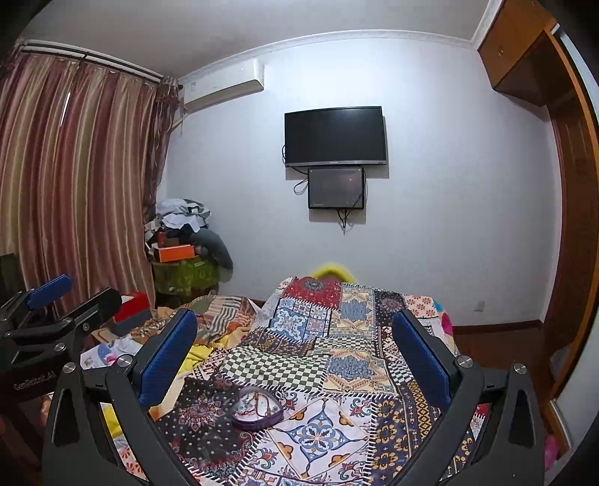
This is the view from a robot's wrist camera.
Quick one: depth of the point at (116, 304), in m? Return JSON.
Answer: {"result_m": 0.117}
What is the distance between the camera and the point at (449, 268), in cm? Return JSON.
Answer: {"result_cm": 141.0}
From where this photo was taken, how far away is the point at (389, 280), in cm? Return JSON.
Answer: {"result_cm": 158.4}
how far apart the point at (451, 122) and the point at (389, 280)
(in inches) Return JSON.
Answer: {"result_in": 51.3}
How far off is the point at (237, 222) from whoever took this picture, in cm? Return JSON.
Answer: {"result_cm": 189.7}
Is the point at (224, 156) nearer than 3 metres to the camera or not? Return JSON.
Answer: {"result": true}
